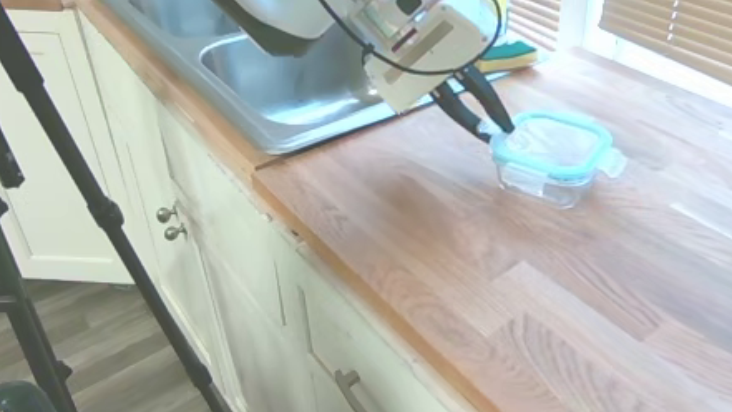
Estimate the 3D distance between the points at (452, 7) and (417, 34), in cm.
6.8
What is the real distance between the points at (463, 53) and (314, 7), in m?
0.18
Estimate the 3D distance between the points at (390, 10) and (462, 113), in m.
0.16
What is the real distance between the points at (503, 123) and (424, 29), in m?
0.15
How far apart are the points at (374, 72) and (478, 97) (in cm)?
14.6
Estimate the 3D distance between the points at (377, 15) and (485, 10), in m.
0.12
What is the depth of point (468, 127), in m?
0.82
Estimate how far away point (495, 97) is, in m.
0.80
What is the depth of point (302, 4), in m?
0.66
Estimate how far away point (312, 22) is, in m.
0.68
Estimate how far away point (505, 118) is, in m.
0.80
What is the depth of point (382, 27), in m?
0.76
